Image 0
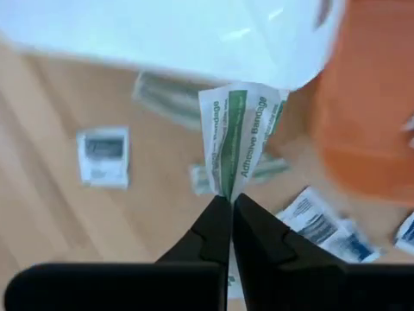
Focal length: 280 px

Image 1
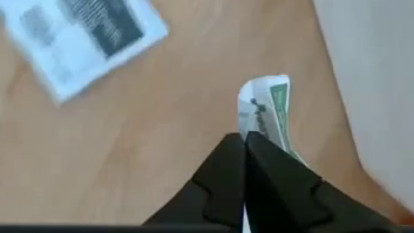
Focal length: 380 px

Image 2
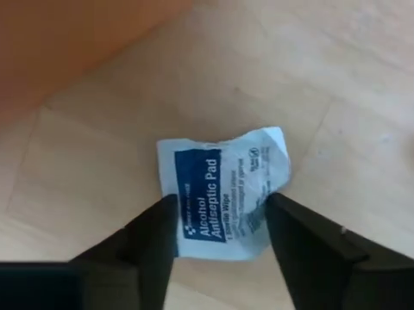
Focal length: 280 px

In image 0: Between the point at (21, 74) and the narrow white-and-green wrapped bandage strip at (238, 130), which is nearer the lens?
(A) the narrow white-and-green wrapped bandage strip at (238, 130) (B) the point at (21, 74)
(A)
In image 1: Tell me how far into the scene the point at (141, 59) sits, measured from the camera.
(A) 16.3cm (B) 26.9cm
(A)
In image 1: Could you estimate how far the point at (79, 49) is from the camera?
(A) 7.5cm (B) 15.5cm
(B)
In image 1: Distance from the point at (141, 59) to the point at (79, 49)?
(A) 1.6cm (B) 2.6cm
(B)
